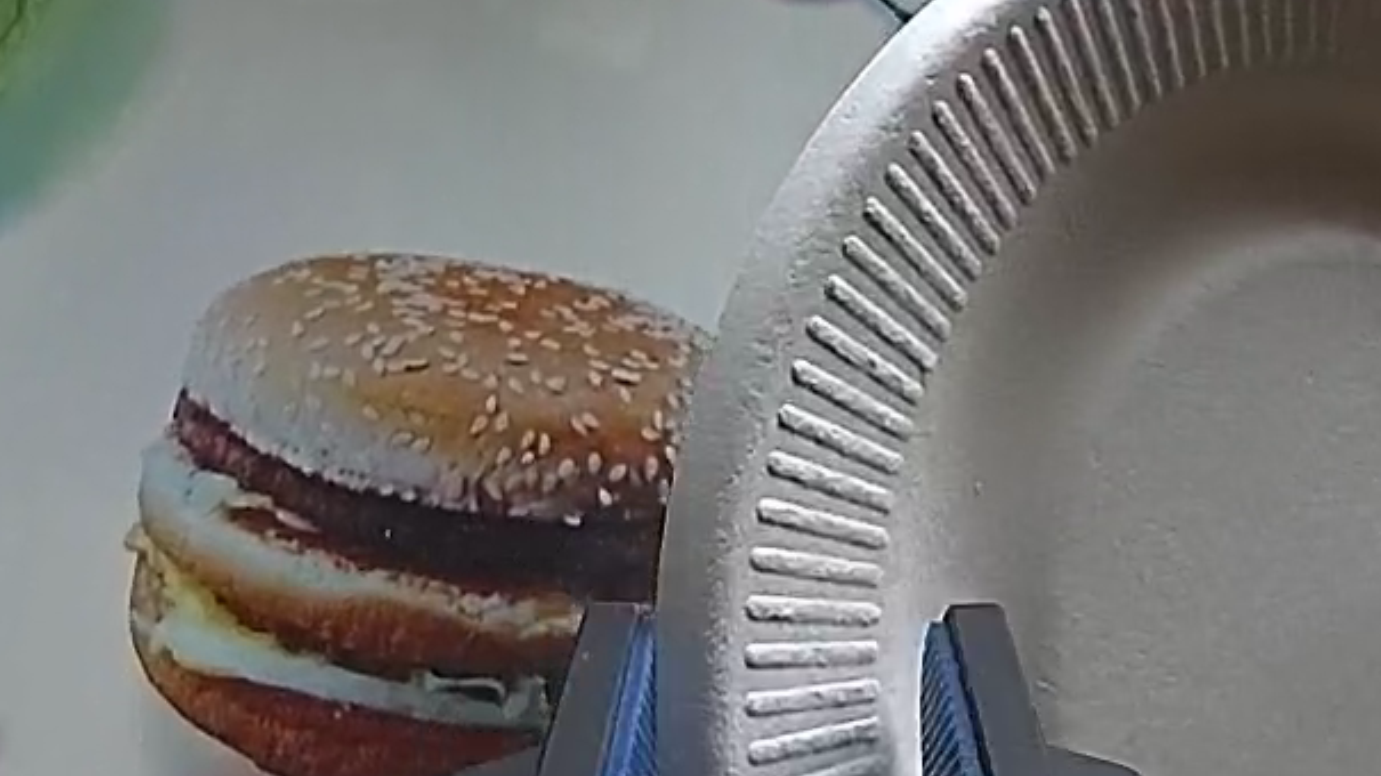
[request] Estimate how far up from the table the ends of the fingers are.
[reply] ~6.7cm.
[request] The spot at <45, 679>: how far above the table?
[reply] ~0.0cm.
